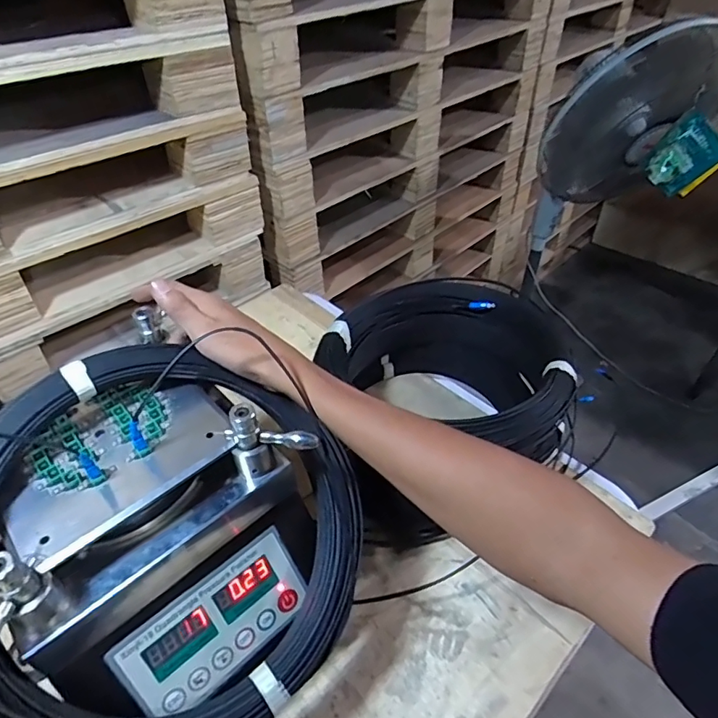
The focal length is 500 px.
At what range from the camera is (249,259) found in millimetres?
1059

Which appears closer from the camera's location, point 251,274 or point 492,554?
point 492,554

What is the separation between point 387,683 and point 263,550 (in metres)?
0.213

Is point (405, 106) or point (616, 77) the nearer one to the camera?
point (616, 77)

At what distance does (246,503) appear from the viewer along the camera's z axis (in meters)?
0.490

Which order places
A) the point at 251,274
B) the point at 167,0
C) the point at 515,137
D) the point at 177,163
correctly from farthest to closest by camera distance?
the point at 515,137, the point at 251,274, the point at 177,163, the point at 167,0

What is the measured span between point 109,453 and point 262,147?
758 millimetres

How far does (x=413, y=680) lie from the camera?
0.517m

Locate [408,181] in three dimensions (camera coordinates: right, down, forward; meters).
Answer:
(0.133, -0.472, 1.336)

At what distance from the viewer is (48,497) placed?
1.213 ft

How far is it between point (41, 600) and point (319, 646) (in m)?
0.213

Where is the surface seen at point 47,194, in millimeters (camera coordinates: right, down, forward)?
(-664, -351, 1059)

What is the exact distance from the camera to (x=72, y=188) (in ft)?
3.577

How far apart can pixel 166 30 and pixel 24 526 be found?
740mm

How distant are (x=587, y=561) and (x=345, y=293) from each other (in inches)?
47.71

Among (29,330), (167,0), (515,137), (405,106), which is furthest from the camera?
(515,137)

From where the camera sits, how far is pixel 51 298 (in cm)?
87.8

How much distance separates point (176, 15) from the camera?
2.483 ft

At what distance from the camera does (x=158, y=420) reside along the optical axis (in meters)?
0.414

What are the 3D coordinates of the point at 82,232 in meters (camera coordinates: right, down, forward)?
(-0.451, -0.207, 0.812)

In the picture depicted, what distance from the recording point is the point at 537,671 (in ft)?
1.713

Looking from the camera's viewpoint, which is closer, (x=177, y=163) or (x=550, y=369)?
(x=550, y=369)

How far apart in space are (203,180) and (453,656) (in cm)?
83.2
